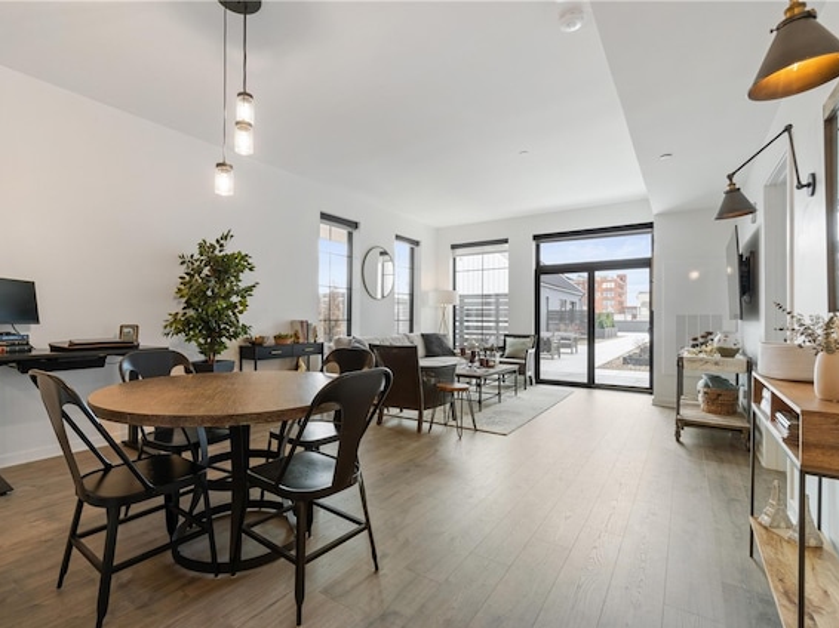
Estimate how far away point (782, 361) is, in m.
1.786
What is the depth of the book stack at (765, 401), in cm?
189.3
